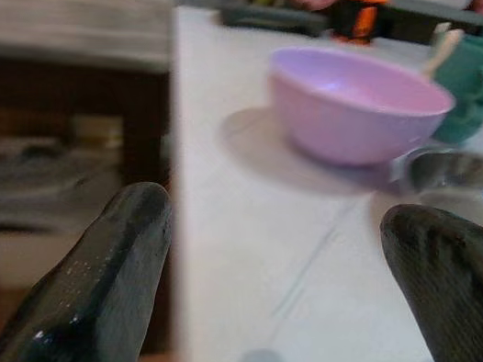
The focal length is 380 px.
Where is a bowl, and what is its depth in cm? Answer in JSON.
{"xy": [353, 108], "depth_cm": 23.4}
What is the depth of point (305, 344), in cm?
16.5
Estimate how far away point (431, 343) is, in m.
0.08
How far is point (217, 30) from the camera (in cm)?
59.0
